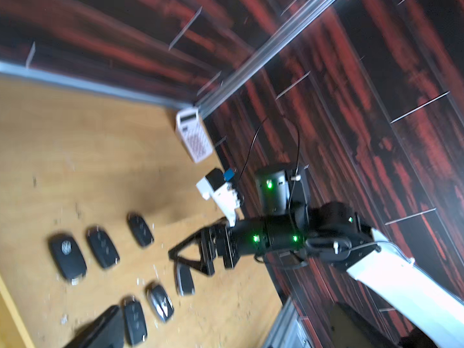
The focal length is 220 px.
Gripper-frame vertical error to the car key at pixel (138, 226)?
17.1 cm down
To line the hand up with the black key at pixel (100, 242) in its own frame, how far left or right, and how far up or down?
21.6 cm to the left / 15.5 cm down
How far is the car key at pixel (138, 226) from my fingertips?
approx. 39.0 cm
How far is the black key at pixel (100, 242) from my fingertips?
approx. 35.5 cm
